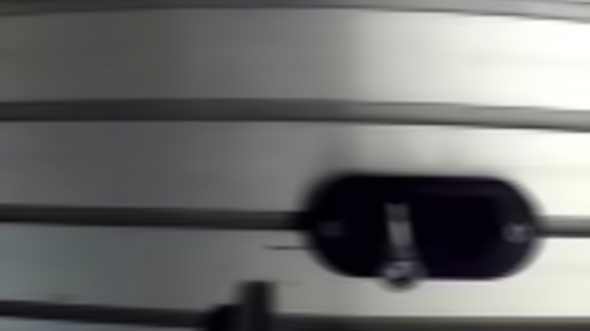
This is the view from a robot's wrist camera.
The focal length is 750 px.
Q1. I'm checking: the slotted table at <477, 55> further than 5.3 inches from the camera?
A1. Yes

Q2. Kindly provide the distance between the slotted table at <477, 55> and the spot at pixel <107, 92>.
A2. 6.5 inches

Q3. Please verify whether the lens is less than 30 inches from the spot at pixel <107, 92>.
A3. Yes

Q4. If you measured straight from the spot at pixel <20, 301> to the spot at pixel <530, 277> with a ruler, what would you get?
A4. 9.9 inches

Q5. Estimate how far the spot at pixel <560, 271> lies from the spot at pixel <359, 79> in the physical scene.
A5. 5.2 inches

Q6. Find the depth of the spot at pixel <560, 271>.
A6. 13.2 inches

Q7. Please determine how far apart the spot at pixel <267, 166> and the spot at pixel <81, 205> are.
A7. 3.6 inches

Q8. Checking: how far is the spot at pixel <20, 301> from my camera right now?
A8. 14.0 inches

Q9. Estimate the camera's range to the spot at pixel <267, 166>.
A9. 13.1 inches

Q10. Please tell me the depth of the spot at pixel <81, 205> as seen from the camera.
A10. 13.5 inches

